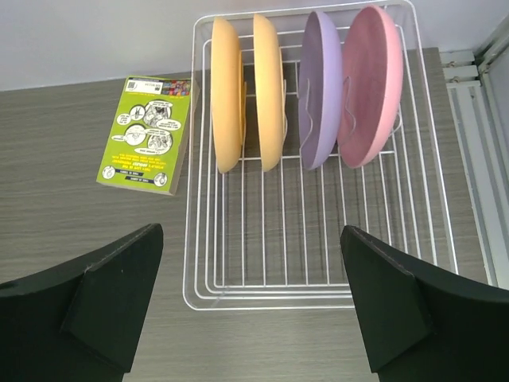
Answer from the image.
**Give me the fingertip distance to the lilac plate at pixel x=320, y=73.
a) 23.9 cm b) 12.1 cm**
a)

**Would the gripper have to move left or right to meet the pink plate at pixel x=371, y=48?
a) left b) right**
b)

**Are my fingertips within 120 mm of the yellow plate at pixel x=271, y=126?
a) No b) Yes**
a)

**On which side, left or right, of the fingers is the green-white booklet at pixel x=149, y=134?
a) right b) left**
b)

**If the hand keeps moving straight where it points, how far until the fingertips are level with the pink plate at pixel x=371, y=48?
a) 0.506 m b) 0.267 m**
b)

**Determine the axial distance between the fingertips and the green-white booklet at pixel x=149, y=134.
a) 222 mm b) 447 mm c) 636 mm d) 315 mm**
d)

